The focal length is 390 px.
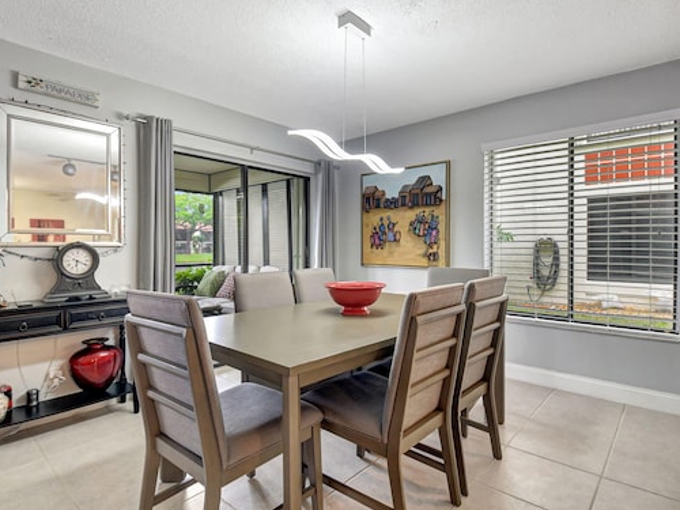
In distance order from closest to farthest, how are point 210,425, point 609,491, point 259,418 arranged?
point 210,425 < point 259,418 < point 609,491

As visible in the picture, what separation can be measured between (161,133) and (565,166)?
3398 millimetres

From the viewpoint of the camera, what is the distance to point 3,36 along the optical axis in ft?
7.85

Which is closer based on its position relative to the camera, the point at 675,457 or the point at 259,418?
the point at 259,418

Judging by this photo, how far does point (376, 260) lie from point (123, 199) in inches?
105

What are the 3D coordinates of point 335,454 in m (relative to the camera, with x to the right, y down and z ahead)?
(-0.03, 1.14, 2.25)

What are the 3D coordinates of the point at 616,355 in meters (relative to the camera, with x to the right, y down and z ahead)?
(2.13, 0.77, 3.05)

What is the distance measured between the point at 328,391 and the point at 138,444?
139 centimetres

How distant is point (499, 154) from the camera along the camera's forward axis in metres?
3.63

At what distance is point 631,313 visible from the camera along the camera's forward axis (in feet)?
9.83

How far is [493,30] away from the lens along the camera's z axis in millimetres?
2368

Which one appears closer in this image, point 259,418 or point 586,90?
point 259,418

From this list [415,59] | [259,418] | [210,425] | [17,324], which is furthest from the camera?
[415,59]

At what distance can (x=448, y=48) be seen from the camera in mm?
2580

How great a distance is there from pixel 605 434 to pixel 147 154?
12.5 ft

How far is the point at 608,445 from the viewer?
2363 mm

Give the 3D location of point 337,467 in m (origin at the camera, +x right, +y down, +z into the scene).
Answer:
(-0.01, 1.14, 2.12)

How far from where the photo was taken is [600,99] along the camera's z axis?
120 inches

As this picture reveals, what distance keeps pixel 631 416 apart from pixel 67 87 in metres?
4.60

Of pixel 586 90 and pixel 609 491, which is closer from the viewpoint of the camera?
pixel 609 491

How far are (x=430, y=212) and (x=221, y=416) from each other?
10.6ft

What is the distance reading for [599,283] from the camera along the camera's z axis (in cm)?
313

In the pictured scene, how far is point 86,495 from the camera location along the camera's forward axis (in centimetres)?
186
